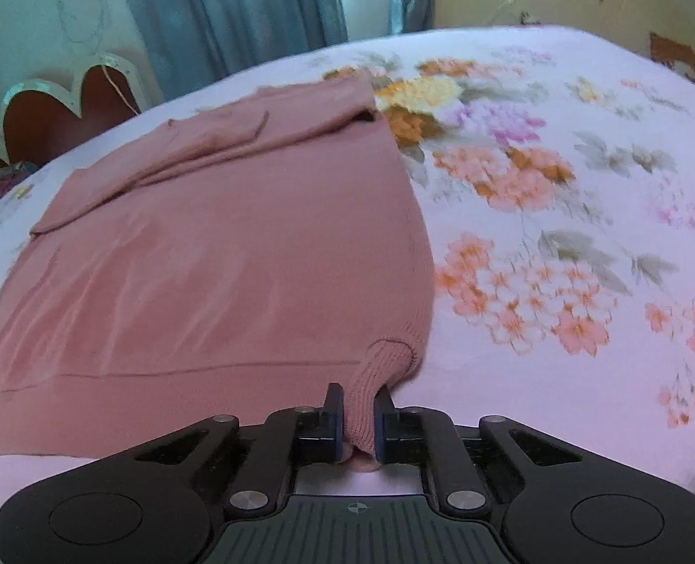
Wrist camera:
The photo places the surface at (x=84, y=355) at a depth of 21 cm.
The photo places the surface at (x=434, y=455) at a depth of 7 cm.
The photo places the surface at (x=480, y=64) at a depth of 48 cm.
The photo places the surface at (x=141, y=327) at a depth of 22 cm.
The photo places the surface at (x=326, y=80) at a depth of 51 cm.
